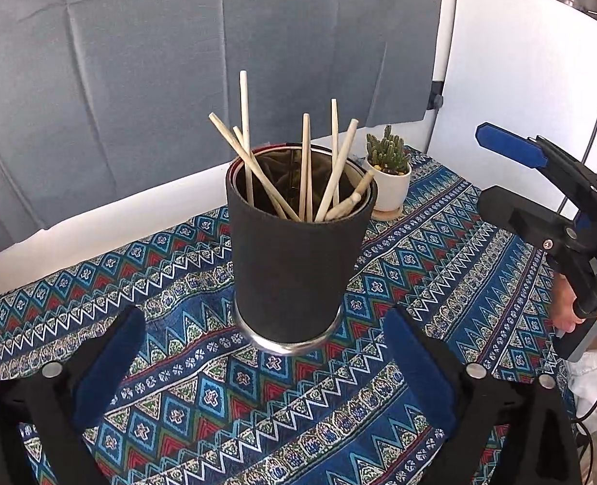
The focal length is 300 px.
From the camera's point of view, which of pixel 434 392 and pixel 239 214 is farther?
pixel 239 214

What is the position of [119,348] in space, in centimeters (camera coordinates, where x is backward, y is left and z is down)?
(-8.1, 5.8, 3.6)

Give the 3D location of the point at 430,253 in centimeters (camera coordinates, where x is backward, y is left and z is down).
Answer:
(-39.7, -18.9, 1.7)

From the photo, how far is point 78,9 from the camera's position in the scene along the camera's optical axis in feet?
0.632

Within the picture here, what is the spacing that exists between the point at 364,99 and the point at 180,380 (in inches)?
24.29

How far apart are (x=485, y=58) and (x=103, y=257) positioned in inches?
37.54

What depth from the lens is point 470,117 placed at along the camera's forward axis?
0.702m

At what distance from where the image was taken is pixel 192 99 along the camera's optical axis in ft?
1.231

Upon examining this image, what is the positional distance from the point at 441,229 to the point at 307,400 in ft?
1.081

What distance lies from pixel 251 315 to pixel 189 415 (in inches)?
4.42

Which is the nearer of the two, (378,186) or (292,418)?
(292,418)

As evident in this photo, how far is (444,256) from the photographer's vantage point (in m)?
0.394

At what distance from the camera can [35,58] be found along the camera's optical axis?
195 millimetres

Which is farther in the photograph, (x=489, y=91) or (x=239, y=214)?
(x=489, y=91)

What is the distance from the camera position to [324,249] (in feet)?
0.616

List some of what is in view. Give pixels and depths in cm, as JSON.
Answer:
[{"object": "black cylindrical holder", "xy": [294, 270], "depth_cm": 20.0}, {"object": "white pot", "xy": [388, 173], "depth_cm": 40.8}, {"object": "blue patterned tablecloth", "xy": [215, 416], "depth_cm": 22.5}]

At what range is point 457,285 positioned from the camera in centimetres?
35.8

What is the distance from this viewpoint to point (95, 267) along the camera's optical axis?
0.314 m
